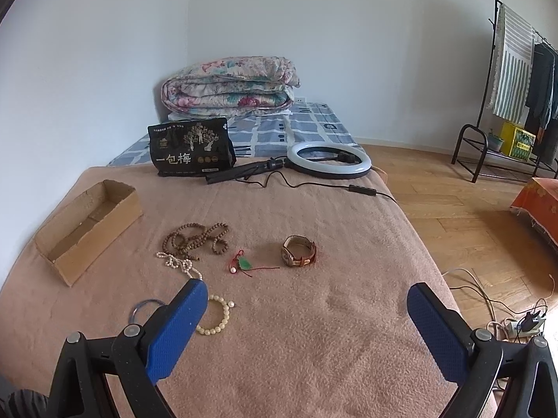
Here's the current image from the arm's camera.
Input: The black snack bag seen at [191, 152] vs the brown watch: which is smaller in real life?
Output: The brown watch.
Input: The brown watch is fixed in place; which horizontal direction should the black snack bag seen at [191, 152] be shifted to reach it?
Output: Right.
Input: Which is it in the photo: is the green pendant up or down from the black snack bag seen at [191, 152]?
Output: Down.
Input: The black snack bag seen at [191, 152] is the target. Does the green pendant need to go farther from the camera or closer to it to reach it? Answer with one word.
Output: Farther.
Input: quick one: in the image, would the black snack bag seen at [191, 152] go down or up to get to the brown watch?
Output: Down.
